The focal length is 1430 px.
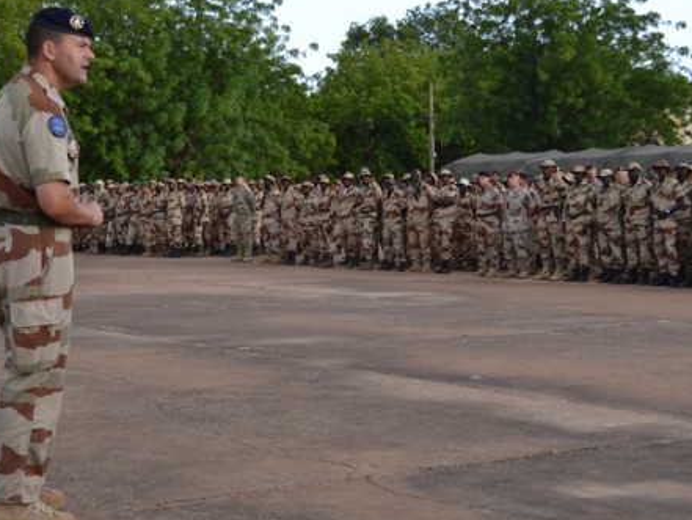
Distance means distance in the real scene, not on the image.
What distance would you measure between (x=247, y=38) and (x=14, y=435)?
4763 cm

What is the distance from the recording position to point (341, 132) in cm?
6874

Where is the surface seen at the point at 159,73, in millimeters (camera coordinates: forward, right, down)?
(49496, -6448, -6447)

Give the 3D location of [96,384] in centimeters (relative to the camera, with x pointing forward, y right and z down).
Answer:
(924, -161, 80)

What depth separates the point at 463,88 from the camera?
4823 centimetres

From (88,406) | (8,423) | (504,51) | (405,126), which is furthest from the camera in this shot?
(405,126)

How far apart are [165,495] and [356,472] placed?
911 mm

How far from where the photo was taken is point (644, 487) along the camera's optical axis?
581 cm

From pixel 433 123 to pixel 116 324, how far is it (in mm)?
50701

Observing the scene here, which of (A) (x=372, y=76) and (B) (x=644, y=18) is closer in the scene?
(B) (x=644, y=18)

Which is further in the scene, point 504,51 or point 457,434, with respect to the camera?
point 504,51

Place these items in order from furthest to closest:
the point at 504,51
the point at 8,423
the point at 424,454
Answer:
the point at 504,51 → the point at 424,454 → the point at 8,423

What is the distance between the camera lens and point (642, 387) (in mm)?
8924

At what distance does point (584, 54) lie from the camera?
151 ft

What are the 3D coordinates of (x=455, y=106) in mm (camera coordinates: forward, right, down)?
(49537, 3792, -5309)

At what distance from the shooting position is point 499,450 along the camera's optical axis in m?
6.69

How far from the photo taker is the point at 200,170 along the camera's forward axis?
52536 millimetres

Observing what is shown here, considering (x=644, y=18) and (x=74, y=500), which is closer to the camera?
(x=74, y=500)

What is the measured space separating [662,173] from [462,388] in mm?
12535

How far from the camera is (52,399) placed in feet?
16.7

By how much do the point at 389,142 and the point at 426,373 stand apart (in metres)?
59.4

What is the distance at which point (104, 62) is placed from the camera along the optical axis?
47.4m

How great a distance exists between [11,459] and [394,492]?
61.9 inches
